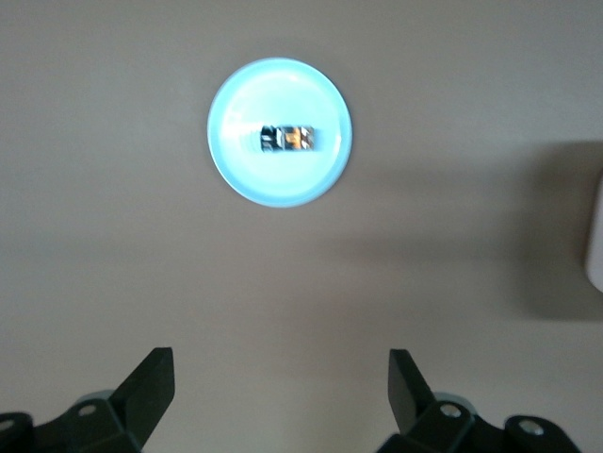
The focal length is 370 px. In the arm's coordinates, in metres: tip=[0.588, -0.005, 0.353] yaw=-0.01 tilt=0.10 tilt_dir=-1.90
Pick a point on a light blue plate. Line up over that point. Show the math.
Light blue plate: pixel (273, 92)
Going straight down, the gripper lands at: (305, 228)
Error right in the image ~ -0.038 m
Error up in the image ~ 0.182 m
Image right, in the arm's axes = (cos(yaw), sin(yaw)) = (cos(-0.01), sin(-0.01)) = (1.000, -0.010)
Image up, in the arm's axes = (-sin(yaw), cos(yaw)) = (0.010, 1.000)
Move = error right * image right + error up * image up = -0.038 * (1.000, -0.010) + 0.182 * (0.010, 1.000) = (-0.036, 0.182) m
New position = tip + move = (0.588, -0.005) + (-0.036, 0.182) = (0.552, 0.177) m
Distance to move = sqrt((-0.036)**2 + 0.182**2) = 0.186 m
Lined up to begin with (within 0.02 m)? 0.186 >= 0.02, so no
